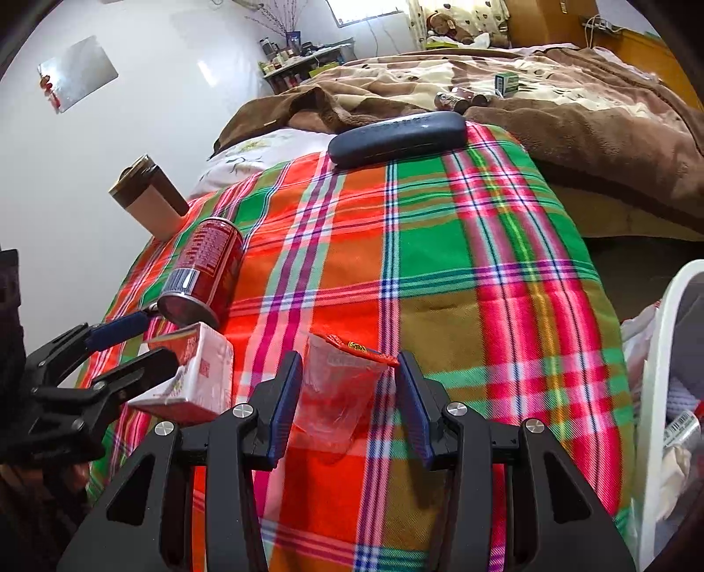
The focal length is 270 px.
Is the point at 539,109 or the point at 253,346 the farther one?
the point at 539,109

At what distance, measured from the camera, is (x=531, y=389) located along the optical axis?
9.1 cm

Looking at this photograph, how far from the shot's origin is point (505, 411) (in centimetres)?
9.2

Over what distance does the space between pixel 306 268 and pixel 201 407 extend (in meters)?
0.114

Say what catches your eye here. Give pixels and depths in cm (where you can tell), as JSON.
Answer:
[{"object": "carton", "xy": [194, 374], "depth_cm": 12.6}, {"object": "white trash bin", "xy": [659, 396]}, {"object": "clear plastic cup", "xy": [337, 391]}, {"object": "can", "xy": [203, 273], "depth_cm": 17.2}]

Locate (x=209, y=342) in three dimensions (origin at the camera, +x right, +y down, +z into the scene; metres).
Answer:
(-0.080, 0.029, 0.145)

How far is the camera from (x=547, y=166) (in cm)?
33.0

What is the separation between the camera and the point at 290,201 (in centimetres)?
25.7

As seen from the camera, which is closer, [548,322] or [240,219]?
[548,322]

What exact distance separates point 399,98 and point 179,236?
57.9 cm

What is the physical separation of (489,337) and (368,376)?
2.39 inches

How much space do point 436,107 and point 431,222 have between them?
0.517 m

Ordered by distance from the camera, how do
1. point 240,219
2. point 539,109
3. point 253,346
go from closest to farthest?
point 253,346 < point 240,219 < point 539,109

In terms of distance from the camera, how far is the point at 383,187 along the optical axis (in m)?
0.216

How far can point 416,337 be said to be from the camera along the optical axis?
0.129m

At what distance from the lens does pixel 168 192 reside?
11.90 inches

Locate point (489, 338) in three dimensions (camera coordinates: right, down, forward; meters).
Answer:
(0.067, 0.021, 0.113)

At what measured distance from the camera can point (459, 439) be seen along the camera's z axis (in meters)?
0.063
